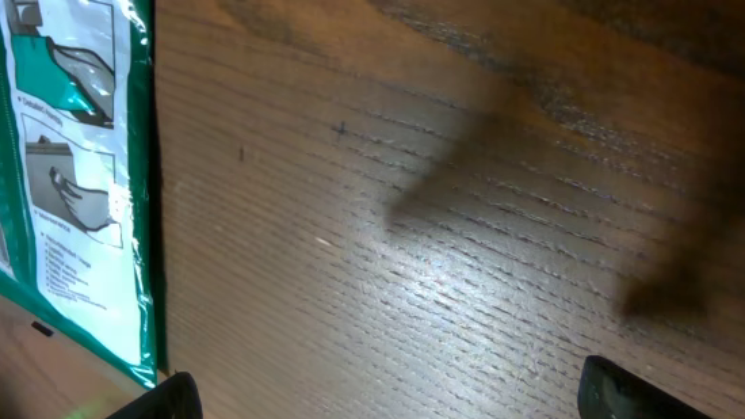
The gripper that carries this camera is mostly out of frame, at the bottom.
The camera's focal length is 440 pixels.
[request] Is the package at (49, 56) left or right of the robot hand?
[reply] Left
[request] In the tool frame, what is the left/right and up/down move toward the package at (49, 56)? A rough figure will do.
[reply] Left: 11 centimeters, up: 7 centimeters
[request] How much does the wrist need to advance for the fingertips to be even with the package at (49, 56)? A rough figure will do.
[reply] 8 centimeters
